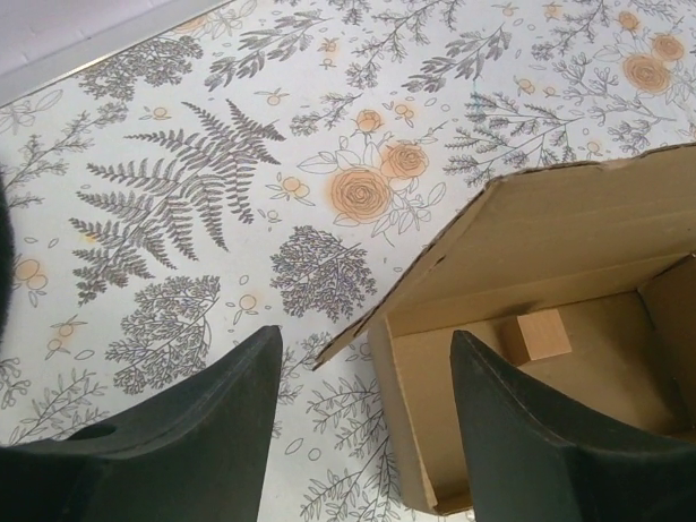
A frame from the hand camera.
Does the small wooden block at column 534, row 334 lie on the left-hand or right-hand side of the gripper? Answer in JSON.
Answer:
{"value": "right"}
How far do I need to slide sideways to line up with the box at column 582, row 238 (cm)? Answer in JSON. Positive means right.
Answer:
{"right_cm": 7.2}
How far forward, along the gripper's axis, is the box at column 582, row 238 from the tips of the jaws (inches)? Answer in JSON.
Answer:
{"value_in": 1.4}
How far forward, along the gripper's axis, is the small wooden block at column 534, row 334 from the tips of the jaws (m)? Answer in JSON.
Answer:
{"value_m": 0.065}
